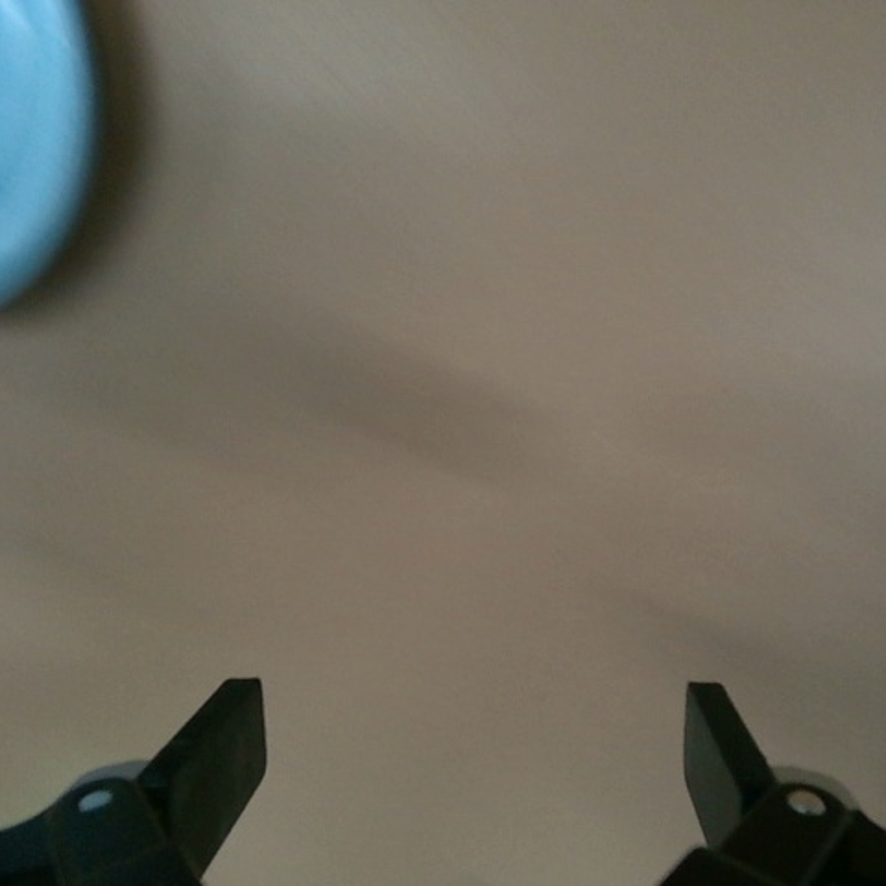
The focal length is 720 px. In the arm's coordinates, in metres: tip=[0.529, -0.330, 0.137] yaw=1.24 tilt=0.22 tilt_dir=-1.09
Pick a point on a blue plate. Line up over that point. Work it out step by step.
Blue plate: pixel (6, 63)
Spot straight below the gripper: (545, 516)
Offset right in the image ≈ -0.208 m
Offset up in the image ≈ 0.182 m
Image right, in the arm's axes = (cos(yaw), sin(yaw)) = (cos(1.24), sin(1.24)) = (0.325, 0.946)
Image up, in the arm's axes = (-sin(yaw), cos(yaw)) = (-0.946, 0.325)
Move = offset right × image right + offset up × image up = -0.208 × (0.325, 0.946) + 0.182 × (-0.946, 0.325) = (-0.240, -0.138) m
Goal = tip + move = (0.529, -0.330) + (-0.240, -0.138) = (0.289, -0.468) m
Distance to move = √((-0.240)² + (-0.138)²) = 0.277 m
Already lined up (within 0.02 m)? 0.277 ≥ 0.02, so no
